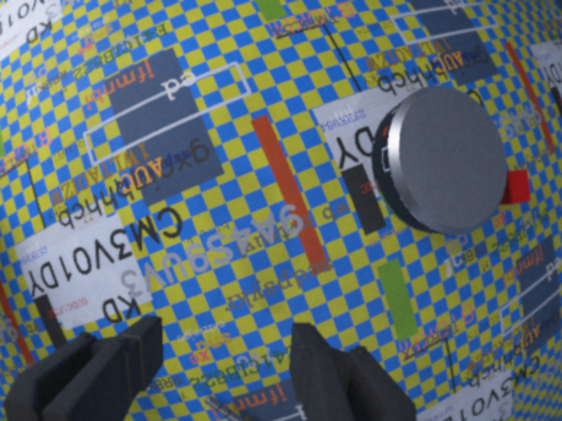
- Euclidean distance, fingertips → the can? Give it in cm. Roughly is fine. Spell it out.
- Fourteen centimetres.
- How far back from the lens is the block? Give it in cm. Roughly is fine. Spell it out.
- Fifteen centimetres.
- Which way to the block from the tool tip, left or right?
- Right.
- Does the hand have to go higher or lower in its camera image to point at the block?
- Up.
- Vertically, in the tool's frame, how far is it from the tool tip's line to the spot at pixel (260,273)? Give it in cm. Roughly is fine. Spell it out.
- Three centimetres up.
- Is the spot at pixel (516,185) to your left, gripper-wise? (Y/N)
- N.
